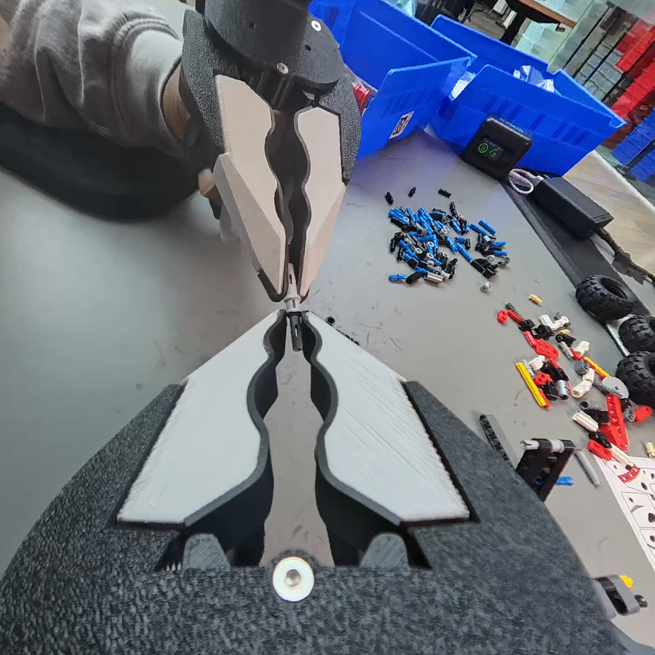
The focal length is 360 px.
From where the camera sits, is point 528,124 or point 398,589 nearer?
point 398,589

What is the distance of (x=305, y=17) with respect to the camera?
197mm

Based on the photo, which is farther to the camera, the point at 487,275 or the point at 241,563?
the point at 487,275

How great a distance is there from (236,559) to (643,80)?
574.0 centimetres

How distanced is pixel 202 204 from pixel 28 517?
249mm

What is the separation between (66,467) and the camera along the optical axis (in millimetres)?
152

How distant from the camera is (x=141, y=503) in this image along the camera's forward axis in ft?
0.199

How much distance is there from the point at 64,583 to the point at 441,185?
53.5 cm

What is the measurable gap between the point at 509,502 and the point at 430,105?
58.2 cm

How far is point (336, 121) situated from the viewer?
193 millimetres

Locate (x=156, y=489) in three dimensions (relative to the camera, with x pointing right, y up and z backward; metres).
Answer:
(-0.033, -0.031, -0.063)

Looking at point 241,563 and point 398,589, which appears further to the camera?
point 241,563

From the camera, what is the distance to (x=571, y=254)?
510 millimetres

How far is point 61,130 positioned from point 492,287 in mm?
406

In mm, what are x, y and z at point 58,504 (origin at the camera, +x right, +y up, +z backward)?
(-50, -33, -59)

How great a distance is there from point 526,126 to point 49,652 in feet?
2.483

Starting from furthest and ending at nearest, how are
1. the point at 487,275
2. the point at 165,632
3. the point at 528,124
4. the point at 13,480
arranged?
the point at 528,124
the point at 487,275
the point at 13,480
the point at 165,632

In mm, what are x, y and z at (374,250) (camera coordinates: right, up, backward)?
(42, 72, -353)

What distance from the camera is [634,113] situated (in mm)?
4240

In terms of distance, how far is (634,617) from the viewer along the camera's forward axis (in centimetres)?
21.5

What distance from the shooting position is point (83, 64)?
0.232 meters

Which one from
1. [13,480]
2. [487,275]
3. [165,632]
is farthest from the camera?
[487,275]

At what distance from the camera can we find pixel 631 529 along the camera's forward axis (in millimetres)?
256
